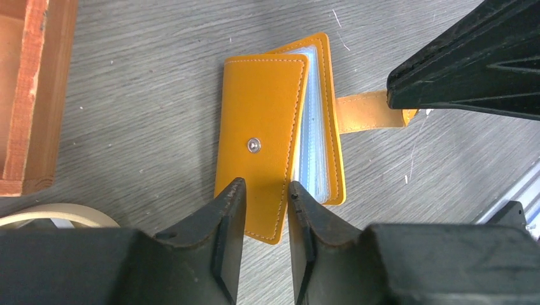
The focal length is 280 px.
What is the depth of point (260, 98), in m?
0.16
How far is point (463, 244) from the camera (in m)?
0.03
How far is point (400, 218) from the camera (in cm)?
27.5
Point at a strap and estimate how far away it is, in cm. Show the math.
Location: (360, 112)
Edge pixels: (374, 91), (379, 128)
Size in the image = sqrt((379 - 374)^2 + (128 - 91)^2) = 37 px
Physical size ≈ 2.0 cm
Distance from the camera = focal length * physical size / size in the image = 280 * 2.0 / 37 = 15.1 cm
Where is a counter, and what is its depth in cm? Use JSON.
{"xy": [141, 95], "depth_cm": 17.2}
